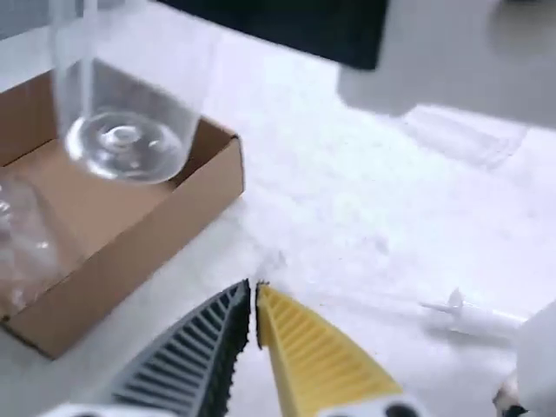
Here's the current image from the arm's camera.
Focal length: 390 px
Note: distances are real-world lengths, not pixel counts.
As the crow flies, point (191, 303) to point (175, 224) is 4.7 cm.
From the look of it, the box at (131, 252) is 21.4 cm from the camera.
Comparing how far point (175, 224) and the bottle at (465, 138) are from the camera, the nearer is point (175, 224).
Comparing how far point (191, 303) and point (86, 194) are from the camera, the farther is point (86, 194).
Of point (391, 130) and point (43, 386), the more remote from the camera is point (391, 130).
